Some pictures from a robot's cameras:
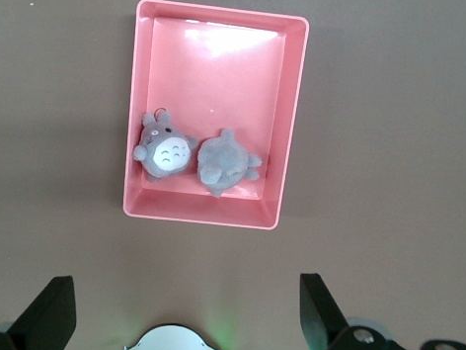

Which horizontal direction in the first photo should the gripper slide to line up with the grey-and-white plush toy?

Left

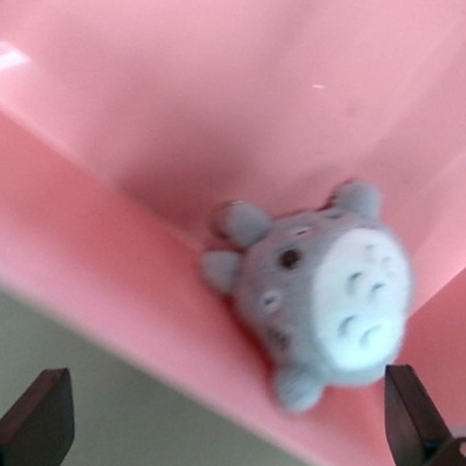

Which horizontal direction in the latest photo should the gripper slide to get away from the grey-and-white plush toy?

Left

